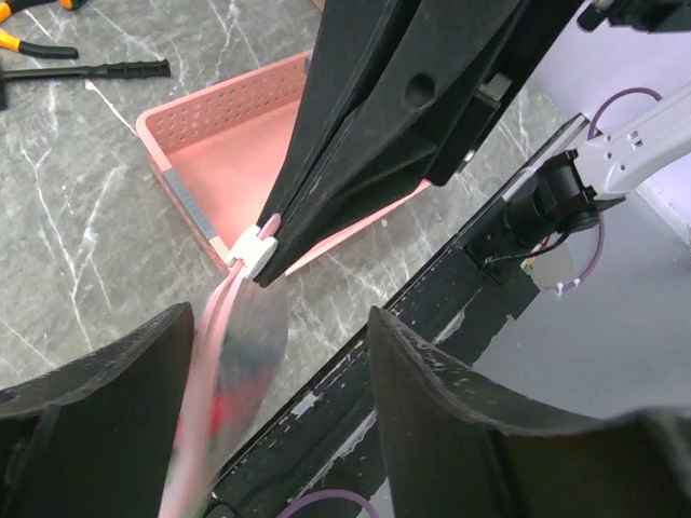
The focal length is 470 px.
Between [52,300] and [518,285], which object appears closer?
[52,300]

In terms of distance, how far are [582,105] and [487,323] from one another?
456 mm

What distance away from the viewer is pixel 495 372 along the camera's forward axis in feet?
1.894

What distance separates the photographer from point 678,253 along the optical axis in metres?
0.785

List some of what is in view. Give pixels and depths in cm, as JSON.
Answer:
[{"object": "pink basket", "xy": [243, 150], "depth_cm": 55.3}]

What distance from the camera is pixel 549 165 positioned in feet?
1.861

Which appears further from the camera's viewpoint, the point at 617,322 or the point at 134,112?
the point at 617,322

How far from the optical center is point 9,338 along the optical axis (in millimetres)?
395

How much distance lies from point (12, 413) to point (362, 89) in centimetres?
11.6

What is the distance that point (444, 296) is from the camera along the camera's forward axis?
588 millimetres

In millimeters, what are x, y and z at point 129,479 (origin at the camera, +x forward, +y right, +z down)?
(87, -42, 43)

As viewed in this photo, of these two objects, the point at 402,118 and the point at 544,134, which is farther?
the point at 544,134

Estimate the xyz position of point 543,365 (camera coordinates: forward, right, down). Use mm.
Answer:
(608, 246, 133)

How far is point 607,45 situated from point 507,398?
81.8cm

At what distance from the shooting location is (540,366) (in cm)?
60.5

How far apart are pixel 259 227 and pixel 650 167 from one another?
1.569ft

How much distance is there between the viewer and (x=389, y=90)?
0.131 m

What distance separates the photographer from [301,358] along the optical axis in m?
0.494
